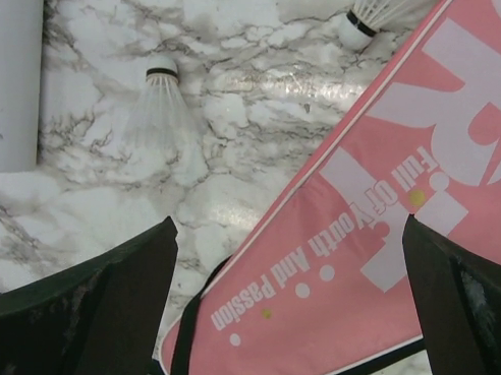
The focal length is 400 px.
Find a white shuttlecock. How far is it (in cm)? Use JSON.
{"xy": [161, 121], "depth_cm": 35.1}
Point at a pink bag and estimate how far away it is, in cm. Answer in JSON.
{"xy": [489, 133], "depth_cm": 25.9}
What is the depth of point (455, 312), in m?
0.098
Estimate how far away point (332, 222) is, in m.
0.304
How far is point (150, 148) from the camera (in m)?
0.378
